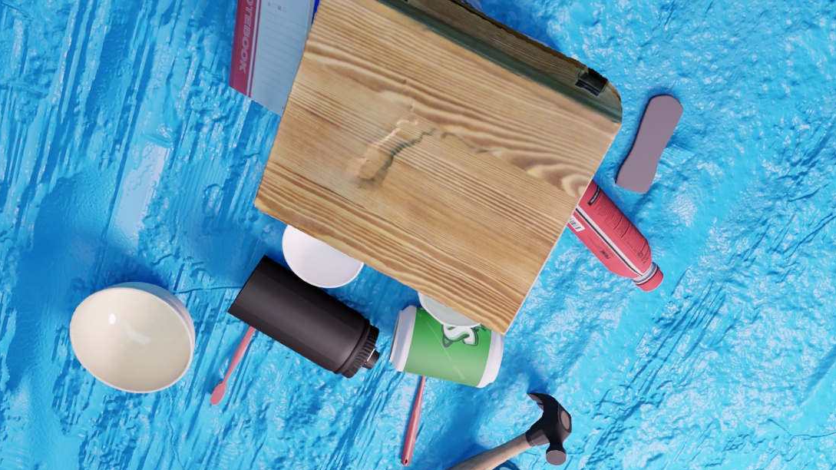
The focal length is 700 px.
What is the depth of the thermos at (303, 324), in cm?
91.4
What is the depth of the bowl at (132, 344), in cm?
91.5
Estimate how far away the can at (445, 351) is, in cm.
93.3
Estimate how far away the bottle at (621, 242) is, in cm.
89.2
